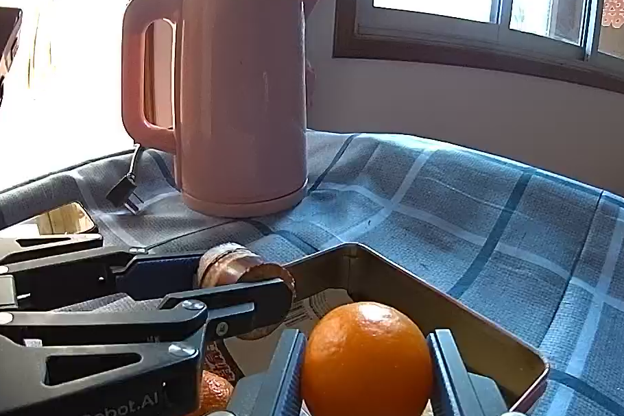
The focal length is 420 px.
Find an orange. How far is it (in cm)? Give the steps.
Pixel: (367, 374)
Opposite edges: (301, 371), (432, 371)
Size in the image = 432 - 301 = 131 px
Real size ≈ 3.3 cm
Depth = focal length * real size / size in the image = 420 * 3.3 / 131 = 10.6 cm
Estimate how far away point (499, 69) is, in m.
1.30
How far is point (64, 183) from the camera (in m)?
0.37
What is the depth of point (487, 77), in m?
1.30
